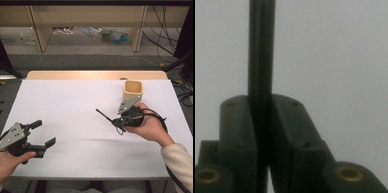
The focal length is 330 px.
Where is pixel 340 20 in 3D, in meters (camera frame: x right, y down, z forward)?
(0.034, -0.055, 0.250)

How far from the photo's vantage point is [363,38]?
0.814ft

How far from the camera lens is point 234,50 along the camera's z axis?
218mm

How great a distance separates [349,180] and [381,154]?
0.155 m

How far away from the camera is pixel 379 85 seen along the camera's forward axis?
0.236 metres

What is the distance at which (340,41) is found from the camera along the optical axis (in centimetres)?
24.2

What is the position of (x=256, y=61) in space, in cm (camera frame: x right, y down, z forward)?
(-1.0, -1.0, 9.1)

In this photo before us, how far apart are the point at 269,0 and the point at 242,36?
0.140 meters

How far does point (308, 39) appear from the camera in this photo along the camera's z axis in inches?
9.28

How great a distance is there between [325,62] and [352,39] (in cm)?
2.9

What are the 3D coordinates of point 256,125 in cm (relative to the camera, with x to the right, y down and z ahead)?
(-1.0, 0.8, 9.5)

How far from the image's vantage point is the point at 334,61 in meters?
0.234

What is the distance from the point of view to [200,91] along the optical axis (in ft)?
0.658

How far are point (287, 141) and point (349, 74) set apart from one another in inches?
6.42

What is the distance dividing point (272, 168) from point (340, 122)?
132mm

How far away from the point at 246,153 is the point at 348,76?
169 mm

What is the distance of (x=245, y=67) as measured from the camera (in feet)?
0.706

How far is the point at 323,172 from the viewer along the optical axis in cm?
7.0
